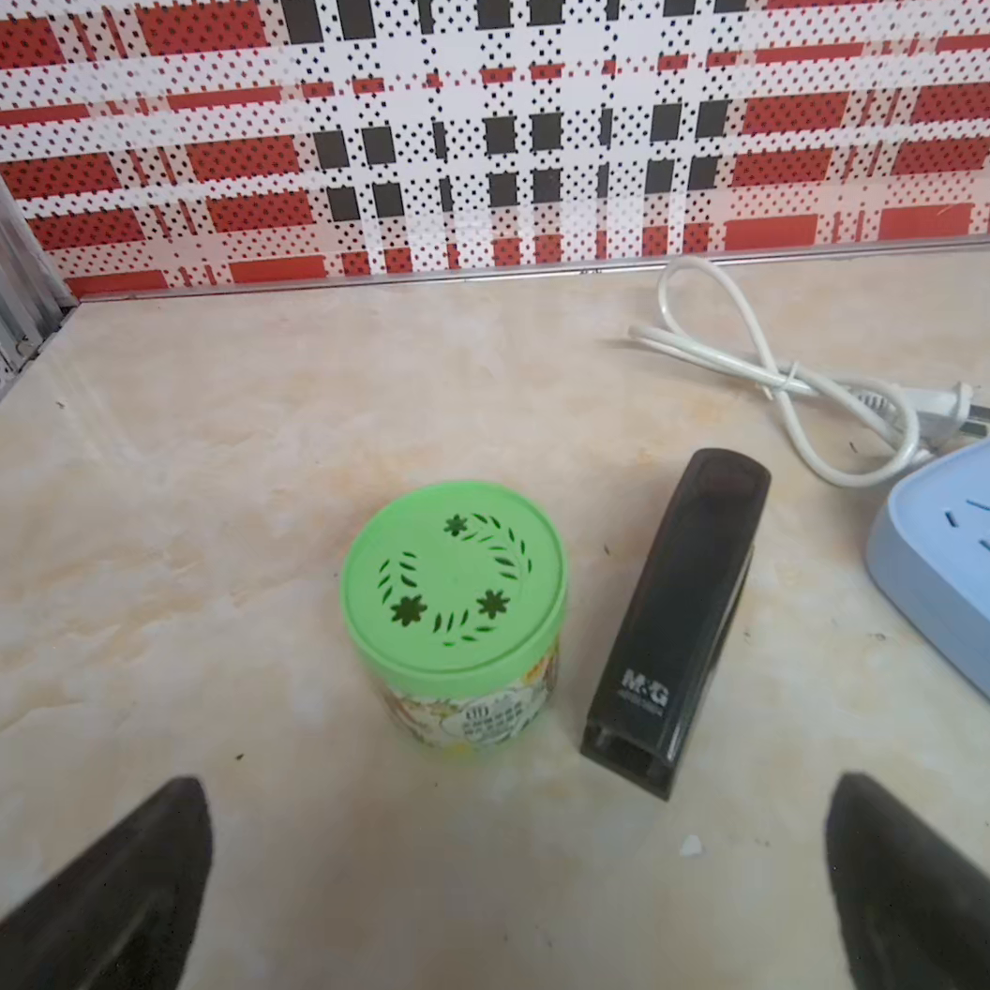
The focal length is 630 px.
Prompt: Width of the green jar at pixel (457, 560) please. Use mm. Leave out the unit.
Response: 63

